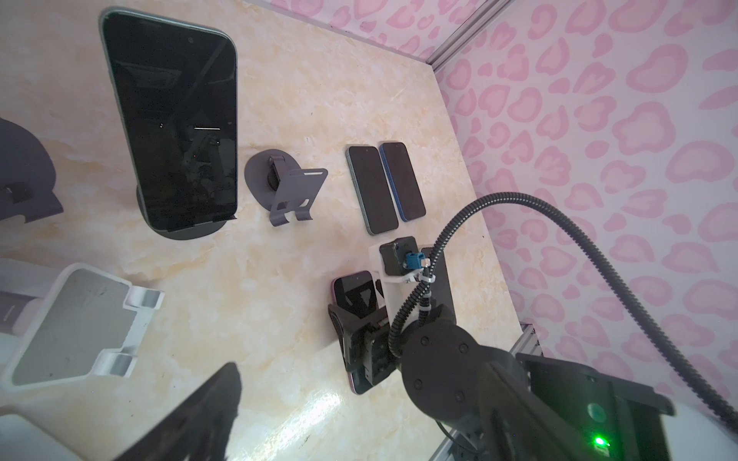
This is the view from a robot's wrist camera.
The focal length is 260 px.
Prompt: How far forward is the empty dark grey stand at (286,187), measured from the fingertips along where the gripper points?
Response: approx. 0.222 m

Prompt: how far is the empty dark grey stand off the gripper centerline, left or right?
Response: 0.079 m left

Prompt: How far is the pink-edged phone beyond where the jaws currently end, along the gripper axis?
Response: approx. 0.227 m

Prompt: How far laterally do the gripper fingers have to travel to be aligned with the pink-edged phone?
Response: 0.006 m left

